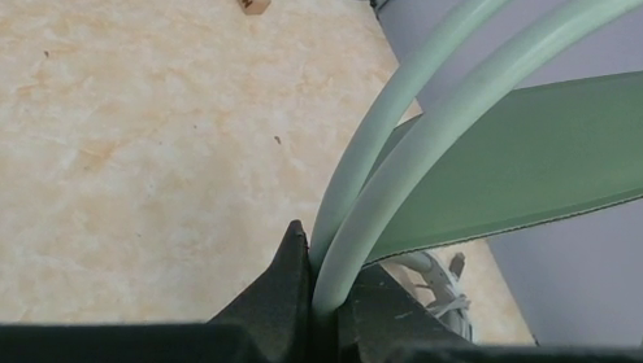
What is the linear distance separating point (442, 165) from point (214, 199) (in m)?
0.532

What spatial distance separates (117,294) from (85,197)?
3.91 inches

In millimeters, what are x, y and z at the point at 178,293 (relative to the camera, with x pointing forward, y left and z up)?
(553, 139, -109)

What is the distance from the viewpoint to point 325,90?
2.662 ft

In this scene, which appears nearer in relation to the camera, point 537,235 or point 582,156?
point 582,156

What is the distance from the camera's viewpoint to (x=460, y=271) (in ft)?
2.620

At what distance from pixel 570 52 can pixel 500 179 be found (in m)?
0.784

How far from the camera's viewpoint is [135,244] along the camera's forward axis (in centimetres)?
55.1

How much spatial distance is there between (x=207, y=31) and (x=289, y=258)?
66.9 centimetres

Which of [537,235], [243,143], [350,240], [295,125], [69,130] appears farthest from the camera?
[537,235]

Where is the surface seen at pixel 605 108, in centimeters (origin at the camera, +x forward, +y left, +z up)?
(10.9, -5.6, 1.4)

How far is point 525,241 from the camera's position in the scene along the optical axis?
2.909ft

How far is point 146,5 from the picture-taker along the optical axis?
2.259ft

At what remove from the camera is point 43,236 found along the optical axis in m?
0.504

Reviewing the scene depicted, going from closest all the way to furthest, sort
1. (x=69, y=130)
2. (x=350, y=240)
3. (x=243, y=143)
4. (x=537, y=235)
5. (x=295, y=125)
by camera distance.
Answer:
(x=350, y=240), (x=69, y=130), (x=243, y=143), (x=295, y=125), (x=537, y=235)

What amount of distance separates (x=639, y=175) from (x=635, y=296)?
2.588 feet

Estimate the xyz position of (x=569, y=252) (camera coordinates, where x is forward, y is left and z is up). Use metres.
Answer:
(0.836, -0.371, -0.106)

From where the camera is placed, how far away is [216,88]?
0.695m

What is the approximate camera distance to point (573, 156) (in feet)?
0.344

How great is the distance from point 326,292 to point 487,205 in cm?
3.4

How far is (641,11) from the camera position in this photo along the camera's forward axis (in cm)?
72.0

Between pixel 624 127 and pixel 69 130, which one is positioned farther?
pixel 69 130
